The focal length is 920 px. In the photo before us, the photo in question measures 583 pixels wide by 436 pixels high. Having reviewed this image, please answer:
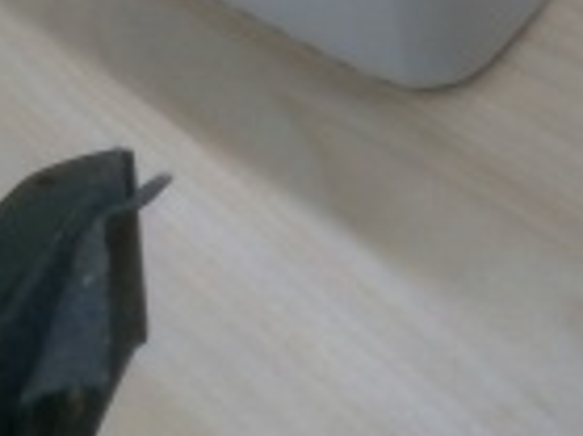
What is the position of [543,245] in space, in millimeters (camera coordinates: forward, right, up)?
(196, 55, -6)

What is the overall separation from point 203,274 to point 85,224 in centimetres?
11.9

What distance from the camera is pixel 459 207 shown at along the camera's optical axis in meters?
0.204

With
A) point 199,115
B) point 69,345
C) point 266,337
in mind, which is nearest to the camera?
point 69,345

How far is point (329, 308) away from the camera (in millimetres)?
196

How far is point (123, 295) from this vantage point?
9.7 centimetres

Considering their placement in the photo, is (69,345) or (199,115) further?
(199,115)

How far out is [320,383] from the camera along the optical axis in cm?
18.8

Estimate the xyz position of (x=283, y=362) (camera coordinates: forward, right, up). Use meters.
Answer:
(0.191, -0.001, -0.029)

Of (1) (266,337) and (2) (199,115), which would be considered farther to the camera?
(2) (199,115)

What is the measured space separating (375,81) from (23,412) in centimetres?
16.5

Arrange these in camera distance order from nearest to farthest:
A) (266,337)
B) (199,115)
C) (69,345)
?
(69,345) < (266,337) < (199,115)

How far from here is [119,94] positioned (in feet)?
0.774

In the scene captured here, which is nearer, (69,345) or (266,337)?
(69,345)

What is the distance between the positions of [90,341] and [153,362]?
0.362 ft

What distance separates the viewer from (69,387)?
0.083m

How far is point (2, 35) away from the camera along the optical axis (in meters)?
0.253

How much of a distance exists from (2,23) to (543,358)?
6.72 inches

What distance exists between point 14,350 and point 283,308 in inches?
5.02

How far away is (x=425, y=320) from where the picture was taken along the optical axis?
0.191 m

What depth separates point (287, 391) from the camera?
18.8 centimetres

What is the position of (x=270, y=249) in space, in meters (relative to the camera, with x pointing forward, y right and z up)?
(0.206, -0.004, -0.007)

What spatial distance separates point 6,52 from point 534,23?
0.141 meters
